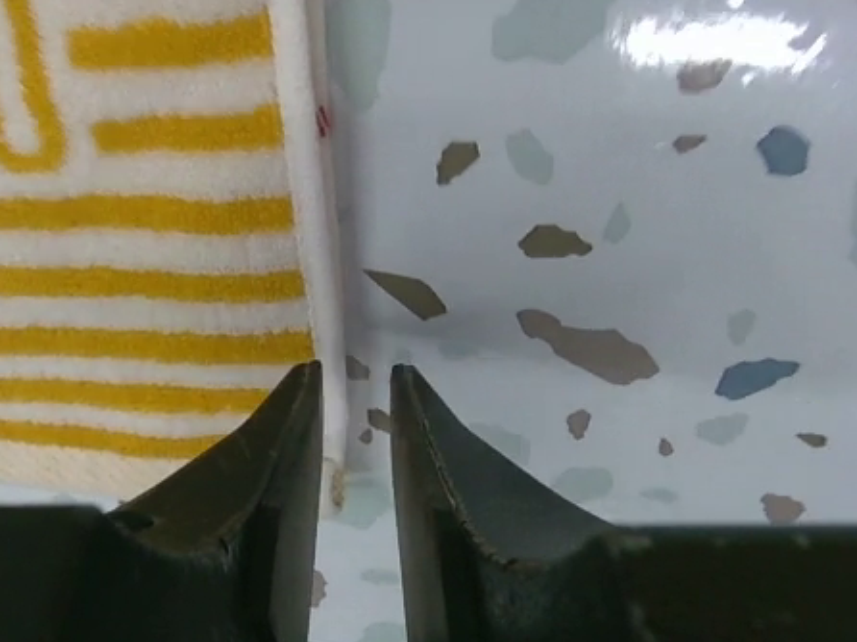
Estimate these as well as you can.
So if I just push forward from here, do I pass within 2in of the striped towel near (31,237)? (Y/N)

N.

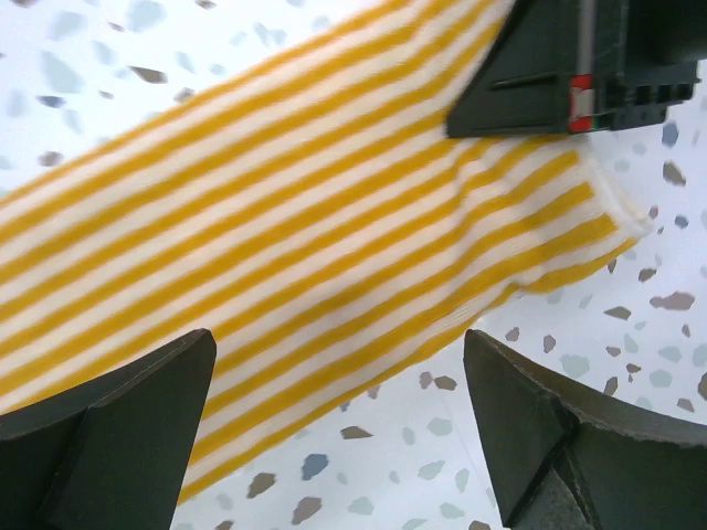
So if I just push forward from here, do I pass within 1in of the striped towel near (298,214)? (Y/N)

N.

